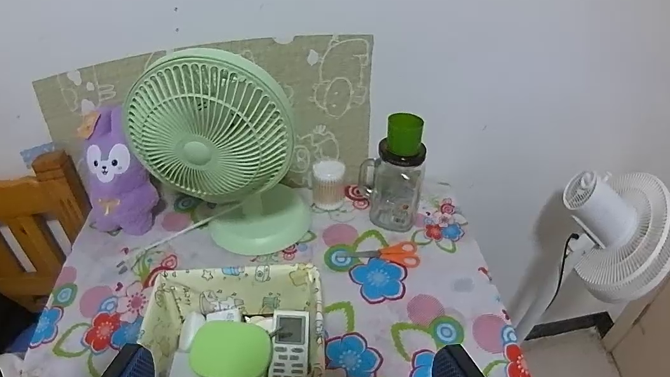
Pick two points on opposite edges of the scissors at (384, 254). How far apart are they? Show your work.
True span ≈ 10.6 cm
Edges: (349, 254), (417, 254)
Span in the image = 417 - 349 = 68 px
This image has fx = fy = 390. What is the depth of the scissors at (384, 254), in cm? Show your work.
Depth = focal length · true span / span in the image = 390 · 10.6 / 68 = 60.8 cm
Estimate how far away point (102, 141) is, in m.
0.589
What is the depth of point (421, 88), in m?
0.602
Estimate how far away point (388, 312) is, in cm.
51.2
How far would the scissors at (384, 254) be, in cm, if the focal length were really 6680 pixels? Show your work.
Depth = focal length · true span / span in the image = 6680 · 10.6 / 68 = 1041.3 cm
